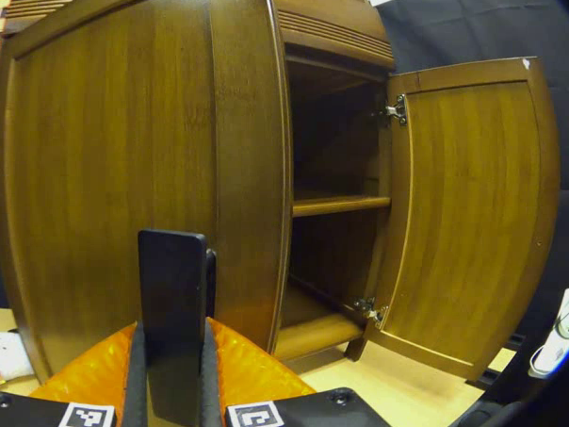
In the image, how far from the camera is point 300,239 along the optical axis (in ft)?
2.495

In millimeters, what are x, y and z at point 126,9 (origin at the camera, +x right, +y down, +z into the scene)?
(-93, -163, 143)

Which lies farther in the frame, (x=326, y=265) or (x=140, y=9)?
(x=326, y=265)

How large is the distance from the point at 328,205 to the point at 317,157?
0.273m

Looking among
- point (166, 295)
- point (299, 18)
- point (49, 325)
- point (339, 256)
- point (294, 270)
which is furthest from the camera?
point (294, 270)

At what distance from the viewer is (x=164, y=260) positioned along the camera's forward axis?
0.387 feet

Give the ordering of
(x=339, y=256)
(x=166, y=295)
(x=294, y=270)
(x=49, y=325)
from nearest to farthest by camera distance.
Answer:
(x=166, y=295), (x=49, y=325), (x=339, y=256), (x=294, y=270)

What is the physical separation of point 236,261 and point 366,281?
1.516 feet

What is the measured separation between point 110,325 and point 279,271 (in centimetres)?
14.2

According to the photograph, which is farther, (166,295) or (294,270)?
(294,270)

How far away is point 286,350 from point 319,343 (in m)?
0.066

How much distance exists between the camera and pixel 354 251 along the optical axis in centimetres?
58.6

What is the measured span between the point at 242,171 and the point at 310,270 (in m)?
0.616

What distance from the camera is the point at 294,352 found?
48.6cm

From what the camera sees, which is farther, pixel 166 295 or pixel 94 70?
pixel 94 70

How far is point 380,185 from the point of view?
1.657 feet

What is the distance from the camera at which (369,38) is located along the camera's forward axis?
409 mm

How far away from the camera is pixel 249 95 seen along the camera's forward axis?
0.135 m

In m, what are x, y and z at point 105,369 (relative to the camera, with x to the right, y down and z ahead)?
(-0.058, 0.069, 0.084)

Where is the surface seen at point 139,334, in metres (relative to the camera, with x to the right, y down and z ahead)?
(-0.062, 0.067, 0.121)

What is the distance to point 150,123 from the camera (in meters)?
0.155

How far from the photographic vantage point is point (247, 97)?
0.135 meters

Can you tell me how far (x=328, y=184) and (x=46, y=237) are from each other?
0.535m
